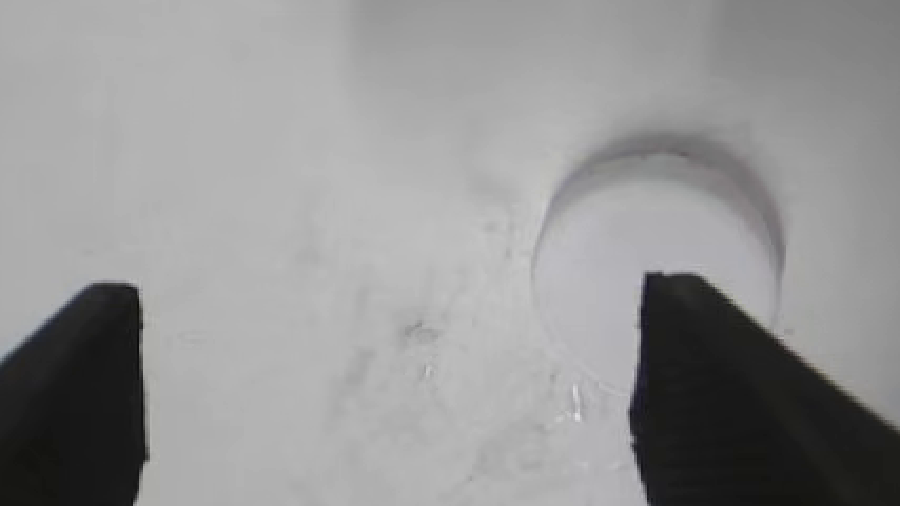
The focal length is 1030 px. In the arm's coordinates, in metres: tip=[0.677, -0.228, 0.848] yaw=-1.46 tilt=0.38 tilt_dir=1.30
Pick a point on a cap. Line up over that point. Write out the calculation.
Cap: pixel (658, 241)
Where the gripper would land: (515, 179)
Offset right in the picture ≈ 0.025 m
Offset up in the picture ≈ -0.008 m
Picture right, in the arm's axes = (cos(yaw), sin(yaw)) = (cos(-1.46), sin(-1.46)) = (0.111, -0.994)
Picture up, in the arm's axes = (-sin(yaw), cos(yaw)) = (0.994, 0.111)
Move = offset right × picture right + offset up × picture up = 0.025 × (0.111, -0.994) + (-0.008) × (0.994, 0.111) = (-0.005, -0.026) m
Target = tip + move = (0.677, -0.228) + (-0.005, -0.026) = (0.672, -0.254) m
Length of the move = √((-0.005)² + (-0.026)²) = 0.026 m
Already lined up (within 0.02 m)? 0.026 ≥ 0.02, so no
